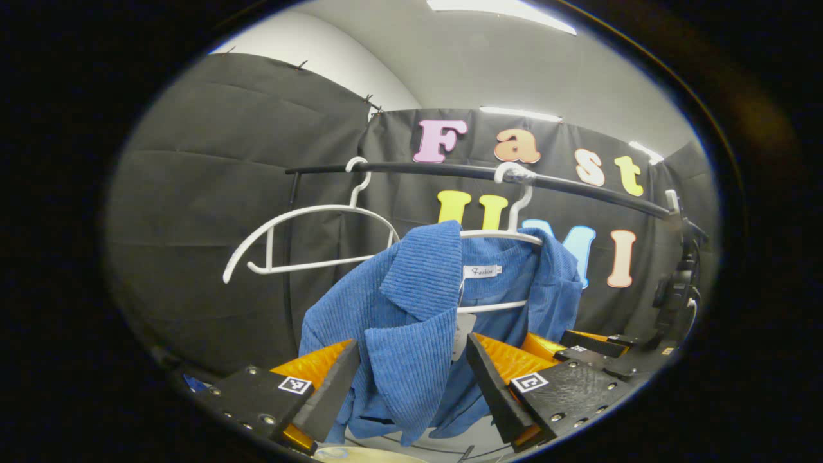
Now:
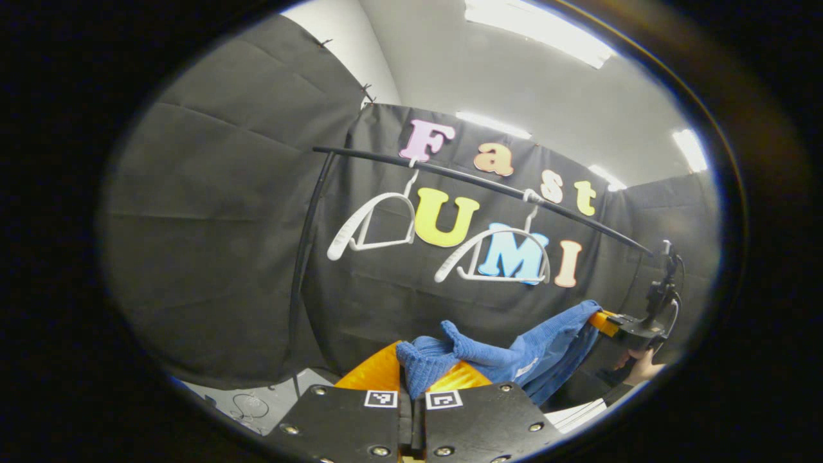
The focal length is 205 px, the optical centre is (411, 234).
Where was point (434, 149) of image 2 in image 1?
[448, 147]
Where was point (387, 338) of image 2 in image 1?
hidden
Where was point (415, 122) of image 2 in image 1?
[423, 123]
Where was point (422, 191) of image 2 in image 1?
[441, 195]
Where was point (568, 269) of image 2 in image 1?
[622, 266]
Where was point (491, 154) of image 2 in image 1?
[512, 142]
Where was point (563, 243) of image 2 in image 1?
[614, 234]
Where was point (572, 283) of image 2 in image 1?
[627, 282]
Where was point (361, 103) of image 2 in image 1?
[367, 115]
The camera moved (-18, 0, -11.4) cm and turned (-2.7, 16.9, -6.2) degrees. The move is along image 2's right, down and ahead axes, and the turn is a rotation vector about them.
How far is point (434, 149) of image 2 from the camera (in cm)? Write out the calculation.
Match in image 1: (448, 147)
Lens distortion: too large to triangulate
Depth ≈ 112.3 cm
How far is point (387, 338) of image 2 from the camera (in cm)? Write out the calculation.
Match in image 1: hidden, so can't triangulate
Depth ≈ 91.3 cm
